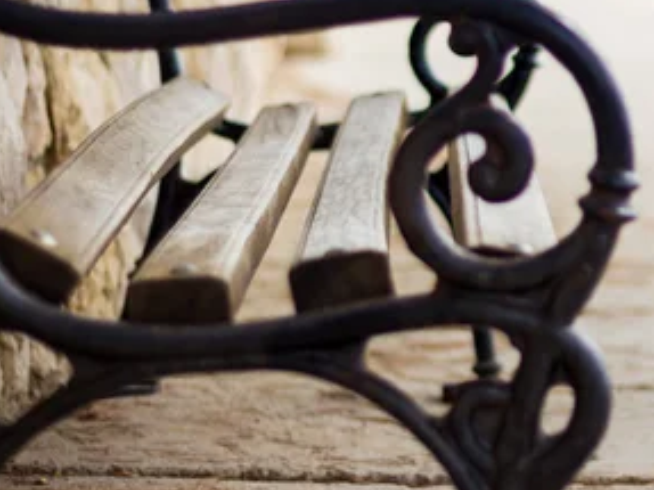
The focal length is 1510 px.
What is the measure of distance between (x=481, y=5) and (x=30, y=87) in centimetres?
109

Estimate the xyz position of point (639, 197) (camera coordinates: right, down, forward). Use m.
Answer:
(0.87, -0.13, 4.15)

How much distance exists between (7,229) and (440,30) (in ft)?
25.1

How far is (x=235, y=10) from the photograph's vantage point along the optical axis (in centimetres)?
132

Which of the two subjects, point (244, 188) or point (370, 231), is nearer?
point (370, 231)

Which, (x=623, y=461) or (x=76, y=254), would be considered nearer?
(x=76, y=254)

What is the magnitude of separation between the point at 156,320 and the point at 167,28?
0.26 metres

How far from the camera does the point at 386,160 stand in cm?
188

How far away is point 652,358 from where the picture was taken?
8.68 ft

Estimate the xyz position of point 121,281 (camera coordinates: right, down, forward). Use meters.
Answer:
(-0.35, 0.06, 2.62)

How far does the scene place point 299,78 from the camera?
6243mm

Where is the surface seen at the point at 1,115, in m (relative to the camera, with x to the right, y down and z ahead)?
(-0.44, -0.18, 2.05)

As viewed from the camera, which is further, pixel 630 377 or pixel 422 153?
pixel 630 377

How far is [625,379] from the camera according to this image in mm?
2528

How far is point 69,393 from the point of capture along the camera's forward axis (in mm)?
1356

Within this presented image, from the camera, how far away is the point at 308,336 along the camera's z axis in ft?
4.39

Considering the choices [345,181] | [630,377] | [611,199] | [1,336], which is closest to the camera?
[611,199]

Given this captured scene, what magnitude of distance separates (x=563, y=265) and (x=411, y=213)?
0.14m

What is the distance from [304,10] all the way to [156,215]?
1046mm

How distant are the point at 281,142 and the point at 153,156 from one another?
1.11 ft

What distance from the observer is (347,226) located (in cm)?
149

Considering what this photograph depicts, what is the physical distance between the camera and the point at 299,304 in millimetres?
1384

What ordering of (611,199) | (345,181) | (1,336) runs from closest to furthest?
(611,199) < (345,181) < (1,336)
